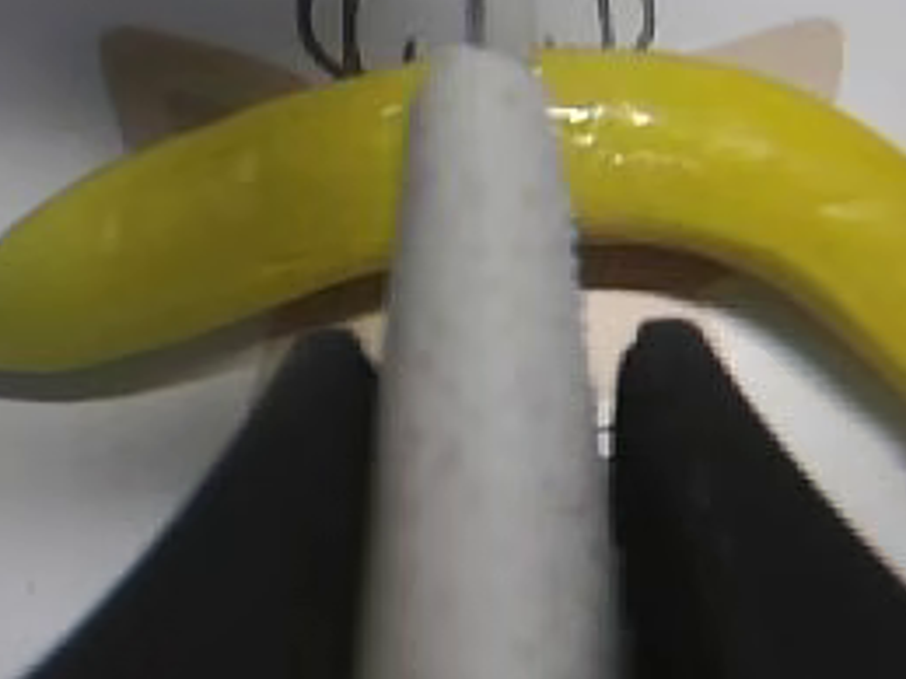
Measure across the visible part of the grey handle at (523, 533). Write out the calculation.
Real size ≈ 1.4 cm
Endpoints: (372, 533), (606, 533)
Apparent size = 606 − 372 = 234 px
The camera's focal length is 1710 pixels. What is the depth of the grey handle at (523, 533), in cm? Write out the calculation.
Distance from the camera = focal length × real size / apparent size = 1710 × 1.4 / 234 = 10.2 cm
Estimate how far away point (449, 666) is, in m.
0.09
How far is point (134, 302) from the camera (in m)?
0.27
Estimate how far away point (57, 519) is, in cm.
28.6
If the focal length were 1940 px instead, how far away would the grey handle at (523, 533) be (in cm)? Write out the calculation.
Distance from the camera = focal length × real size / apparent size = 1940 × 1.4 / 234 = 11.6 cm
